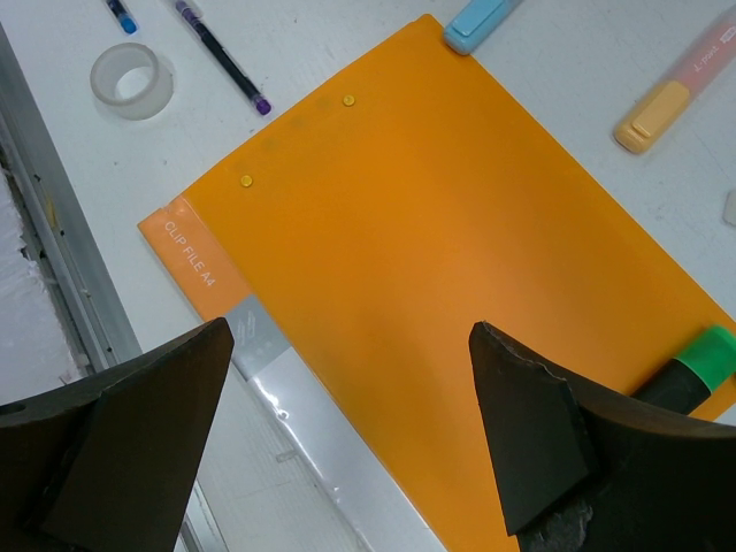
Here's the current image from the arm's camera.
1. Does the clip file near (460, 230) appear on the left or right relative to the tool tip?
right
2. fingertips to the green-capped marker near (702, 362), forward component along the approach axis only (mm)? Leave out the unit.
42
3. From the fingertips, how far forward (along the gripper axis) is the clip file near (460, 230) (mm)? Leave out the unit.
124
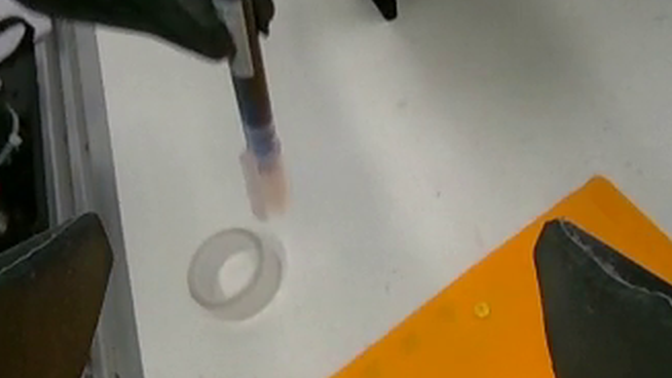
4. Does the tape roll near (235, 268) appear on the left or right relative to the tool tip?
left
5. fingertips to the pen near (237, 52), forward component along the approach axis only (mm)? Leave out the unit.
66
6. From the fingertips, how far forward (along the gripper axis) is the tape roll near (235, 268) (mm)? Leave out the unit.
162
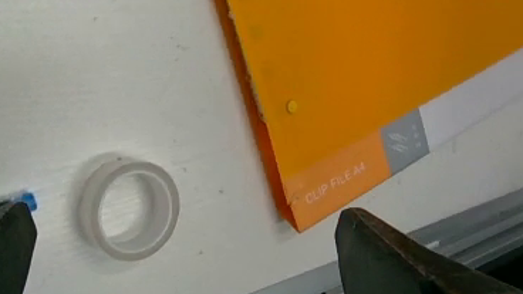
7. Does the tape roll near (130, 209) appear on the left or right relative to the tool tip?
left
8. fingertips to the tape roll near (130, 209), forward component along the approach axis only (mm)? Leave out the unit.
86
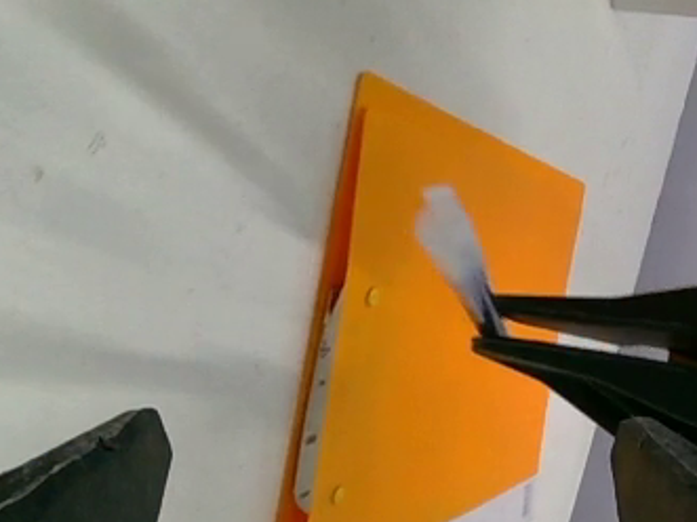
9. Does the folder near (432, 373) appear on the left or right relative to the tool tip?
right
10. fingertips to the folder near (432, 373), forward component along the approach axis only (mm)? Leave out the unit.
170
